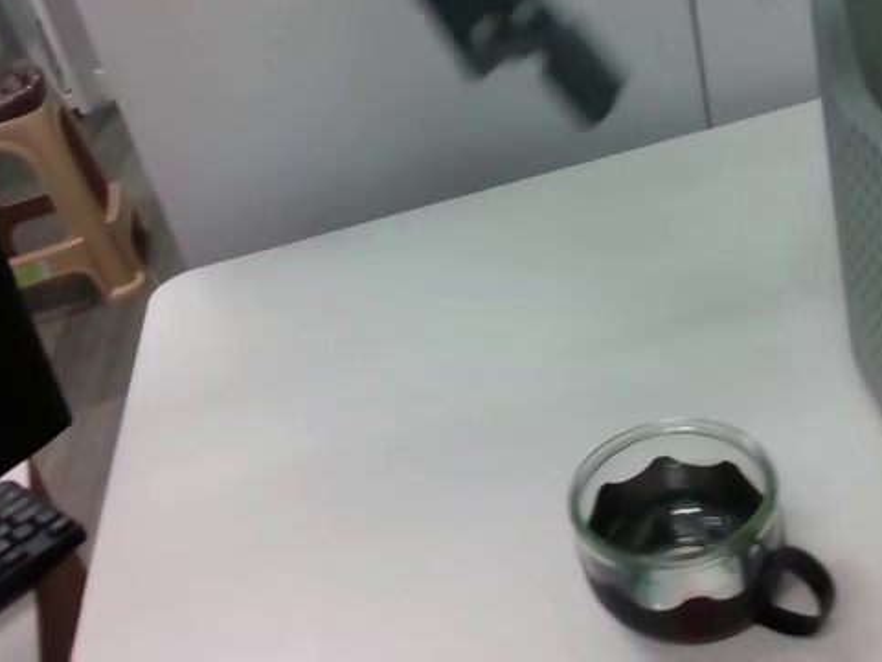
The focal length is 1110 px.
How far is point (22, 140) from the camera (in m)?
2.217
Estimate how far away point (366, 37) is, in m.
0.729
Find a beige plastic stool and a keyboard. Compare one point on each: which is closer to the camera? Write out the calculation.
Beige plastic stool: at (4, 114), depth: about 224.9 cm
Keyboard: at (13, 537), depth: about 81.7 cm
Depths: 81.7 < 224.9
Closer to the camera: keyboard
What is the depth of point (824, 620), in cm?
37.7
